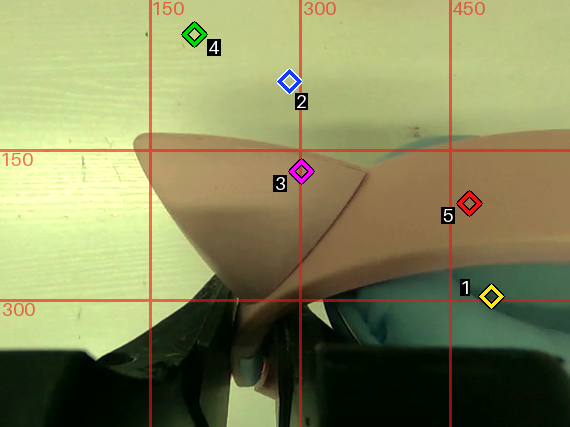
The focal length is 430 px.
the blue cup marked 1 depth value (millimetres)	93
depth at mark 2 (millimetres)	300
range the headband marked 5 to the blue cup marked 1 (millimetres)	33
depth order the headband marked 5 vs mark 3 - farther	mark 3
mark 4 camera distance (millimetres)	285
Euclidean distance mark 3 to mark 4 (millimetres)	230
